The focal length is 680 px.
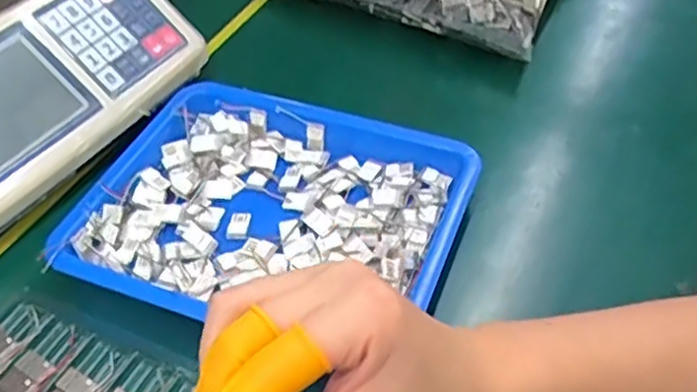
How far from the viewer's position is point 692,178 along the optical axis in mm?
443

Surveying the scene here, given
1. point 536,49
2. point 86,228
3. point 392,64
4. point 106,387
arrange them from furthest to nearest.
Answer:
point 392,64 → point 536,49 → point 86,228 → point 106,387

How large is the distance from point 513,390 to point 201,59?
1.117 feet

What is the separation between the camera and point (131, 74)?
18.22 inches

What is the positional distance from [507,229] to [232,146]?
0.610ft

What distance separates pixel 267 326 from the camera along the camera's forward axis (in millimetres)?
228

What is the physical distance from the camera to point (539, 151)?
0.456 meters

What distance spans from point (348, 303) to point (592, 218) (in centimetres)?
26.2

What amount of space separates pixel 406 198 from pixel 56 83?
0.777ft

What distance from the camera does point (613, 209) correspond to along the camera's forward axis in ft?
1.440

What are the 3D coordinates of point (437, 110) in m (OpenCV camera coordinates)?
(0.074, -0.071, 0.567)

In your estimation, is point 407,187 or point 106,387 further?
point 407,187

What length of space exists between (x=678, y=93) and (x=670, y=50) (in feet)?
0.176

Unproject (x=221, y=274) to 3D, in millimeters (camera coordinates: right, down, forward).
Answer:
(-72, 44, 385)

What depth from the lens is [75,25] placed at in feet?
1.489

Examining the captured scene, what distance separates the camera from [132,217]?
0.416 metres

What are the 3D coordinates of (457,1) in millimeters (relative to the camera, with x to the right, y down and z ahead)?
(81, -145, 505)

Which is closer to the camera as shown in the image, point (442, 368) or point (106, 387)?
point (442, 368)

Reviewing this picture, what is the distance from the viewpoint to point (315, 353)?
214 mm

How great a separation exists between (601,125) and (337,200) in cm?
20.6

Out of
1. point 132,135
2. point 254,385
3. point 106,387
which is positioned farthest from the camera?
point 132,135

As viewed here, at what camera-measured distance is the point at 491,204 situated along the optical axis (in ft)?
1.394

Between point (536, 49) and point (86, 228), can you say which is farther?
point (536, 49)
